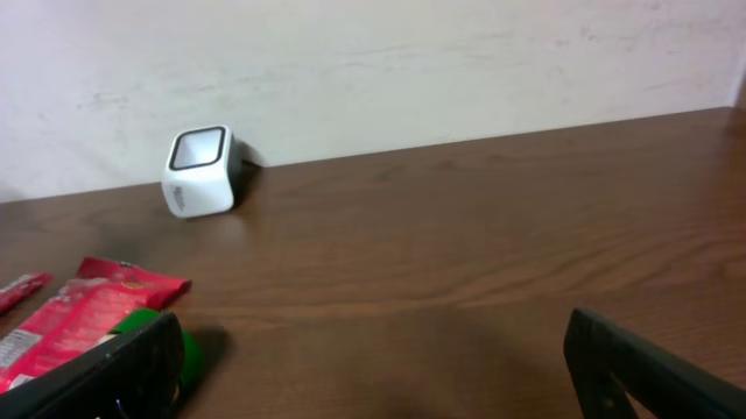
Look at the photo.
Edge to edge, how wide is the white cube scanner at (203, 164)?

It measures about 9.9 centimeters.

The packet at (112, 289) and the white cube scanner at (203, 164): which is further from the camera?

Farther: the white cube scanner

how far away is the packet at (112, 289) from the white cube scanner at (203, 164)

Estimated: 20.1 centimeters.

